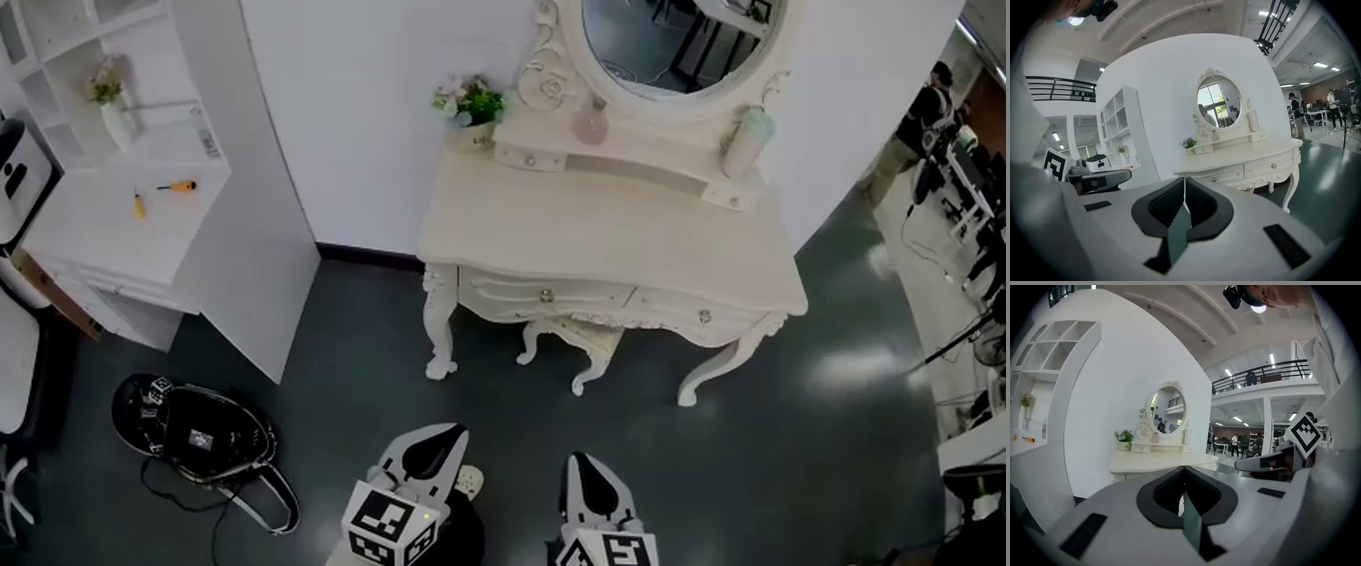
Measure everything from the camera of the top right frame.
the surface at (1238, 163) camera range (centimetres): 43.8
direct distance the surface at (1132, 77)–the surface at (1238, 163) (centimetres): 186.9
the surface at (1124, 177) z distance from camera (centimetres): 13.5
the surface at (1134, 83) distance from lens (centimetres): 109.9
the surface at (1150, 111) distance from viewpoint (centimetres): 107.1
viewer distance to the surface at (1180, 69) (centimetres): 84.7
